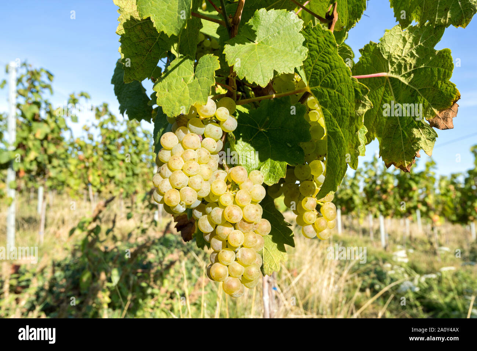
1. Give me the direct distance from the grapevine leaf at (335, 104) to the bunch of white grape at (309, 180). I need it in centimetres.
8.1
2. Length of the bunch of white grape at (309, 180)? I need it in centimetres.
12.6
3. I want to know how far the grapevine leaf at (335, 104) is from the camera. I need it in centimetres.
28.9
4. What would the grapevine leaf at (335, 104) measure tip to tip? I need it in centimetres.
12.0
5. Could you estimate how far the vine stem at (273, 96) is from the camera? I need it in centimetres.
31.4
